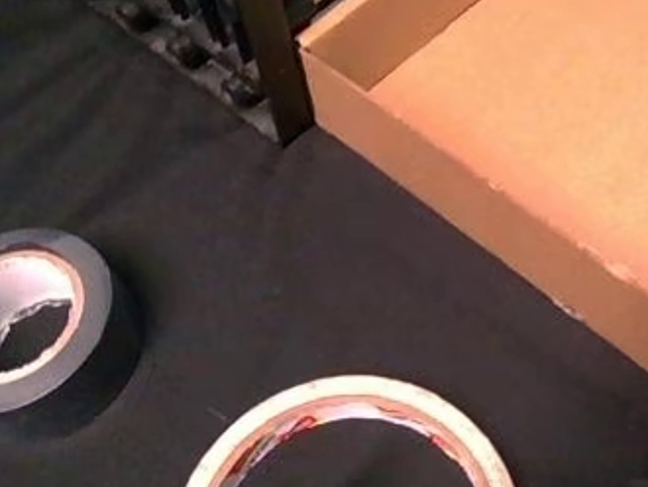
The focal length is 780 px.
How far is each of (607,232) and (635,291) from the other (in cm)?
5.2

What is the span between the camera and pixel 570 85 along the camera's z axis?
28.0 centimetres

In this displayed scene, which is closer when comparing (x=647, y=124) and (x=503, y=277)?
(x=503, y=277)

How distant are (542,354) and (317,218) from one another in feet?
0.292

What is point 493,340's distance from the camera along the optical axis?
0.754ft

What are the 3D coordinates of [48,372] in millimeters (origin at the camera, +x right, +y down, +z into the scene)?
(-74, 35, 223)

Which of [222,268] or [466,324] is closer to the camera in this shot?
[466,324]

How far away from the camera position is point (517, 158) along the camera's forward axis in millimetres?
266

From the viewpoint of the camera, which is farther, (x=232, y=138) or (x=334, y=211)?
(x=232, y=138)

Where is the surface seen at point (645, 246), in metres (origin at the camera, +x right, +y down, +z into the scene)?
(0.103, 0.001, 0.238)

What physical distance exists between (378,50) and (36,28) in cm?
14.9

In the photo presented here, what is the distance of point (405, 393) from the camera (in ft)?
0.724

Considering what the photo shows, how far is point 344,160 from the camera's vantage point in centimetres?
27.8

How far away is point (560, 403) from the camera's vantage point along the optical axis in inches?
8.47

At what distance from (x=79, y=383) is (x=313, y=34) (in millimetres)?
129

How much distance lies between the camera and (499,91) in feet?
0.930

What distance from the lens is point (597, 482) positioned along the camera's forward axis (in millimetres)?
201

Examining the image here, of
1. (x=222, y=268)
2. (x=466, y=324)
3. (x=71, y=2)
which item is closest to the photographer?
(x=466, y=324)

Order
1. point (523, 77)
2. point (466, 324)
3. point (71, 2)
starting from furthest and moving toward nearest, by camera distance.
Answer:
point (71, 2), point (523, 77), point (466, 324)

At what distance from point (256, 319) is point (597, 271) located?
106 millimetres

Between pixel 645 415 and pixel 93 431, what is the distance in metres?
0.160

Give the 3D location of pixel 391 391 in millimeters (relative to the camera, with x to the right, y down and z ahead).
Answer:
(20, 43, 222)

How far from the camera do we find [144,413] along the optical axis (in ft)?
0.777
